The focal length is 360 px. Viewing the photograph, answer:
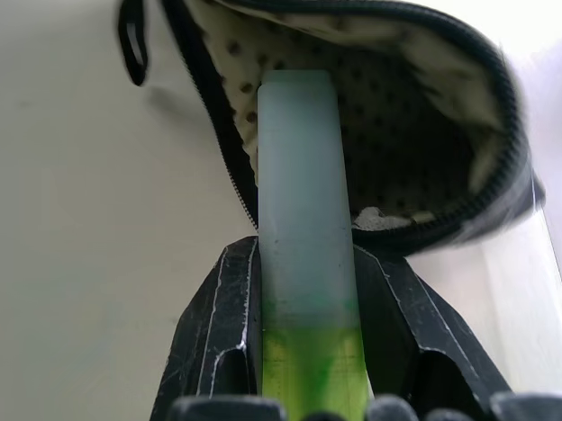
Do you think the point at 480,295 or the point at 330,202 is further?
the point at 480,295

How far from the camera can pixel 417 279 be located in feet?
0.23

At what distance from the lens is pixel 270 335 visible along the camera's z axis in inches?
3.12

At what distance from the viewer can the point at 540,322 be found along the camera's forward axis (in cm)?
20.0

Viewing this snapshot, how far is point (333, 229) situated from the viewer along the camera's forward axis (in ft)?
0.28

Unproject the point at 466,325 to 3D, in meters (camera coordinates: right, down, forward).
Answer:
(0.032, 0.020, 0.062)

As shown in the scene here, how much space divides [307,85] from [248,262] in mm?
53

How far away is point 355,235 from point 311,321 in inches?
0.97

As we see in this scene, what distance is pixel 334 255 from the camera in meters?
0.09

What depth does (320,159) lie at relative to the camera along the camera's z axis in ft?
0.31

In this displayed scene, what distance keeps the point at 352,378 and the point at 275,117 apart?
0.223 ft

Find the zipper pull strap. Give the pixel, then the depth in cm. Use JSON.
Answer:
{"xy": [129, 39], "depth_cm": 15.2}

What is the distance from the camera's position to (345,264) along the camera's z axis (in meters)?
0.09

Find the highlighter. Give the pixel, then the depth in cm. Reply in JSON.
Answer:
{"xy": [303, 219], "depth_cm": 8.8}

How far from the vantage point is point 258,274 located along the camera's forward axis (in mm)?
81

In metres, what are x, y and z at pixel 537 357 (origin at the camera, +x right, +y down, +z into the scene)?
(0.140, 0.080, 0.194)

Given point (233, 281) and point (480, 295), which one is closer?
point (233, 281)

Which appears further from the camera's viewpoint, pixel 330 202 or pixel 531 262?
pixel 531 262

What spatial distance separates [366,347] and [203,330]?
1.52 inches
